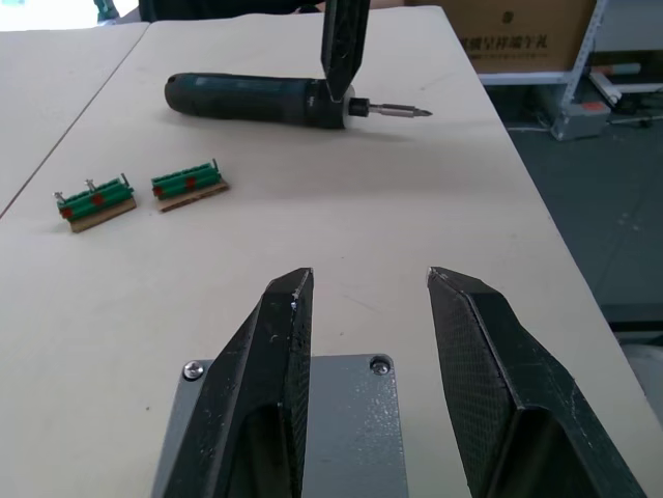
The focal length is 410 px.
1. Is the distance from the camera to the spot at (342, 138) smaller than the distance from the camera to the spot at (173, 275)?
No.
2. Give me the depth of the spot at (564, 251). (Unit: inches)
10 inches.
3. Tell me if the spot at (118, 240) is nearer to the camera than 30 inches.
Yes.
